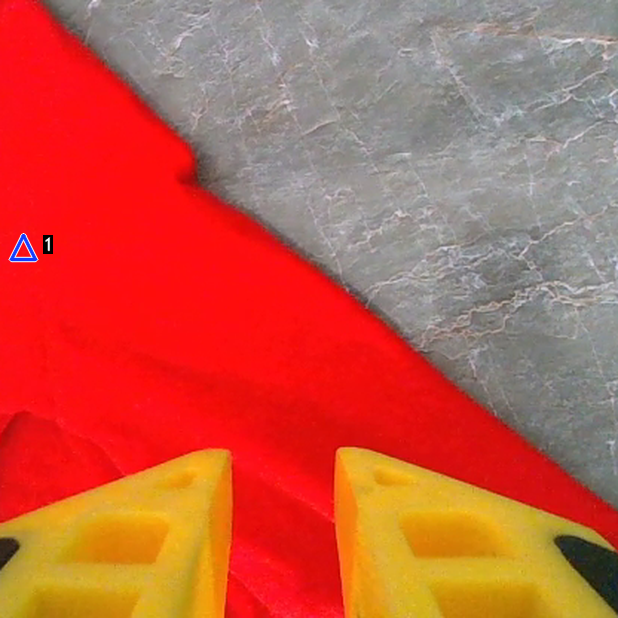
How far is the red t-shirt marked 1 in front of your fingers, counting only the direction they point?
109 millimeters
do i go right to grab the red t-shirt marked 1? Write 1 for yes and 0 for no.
0
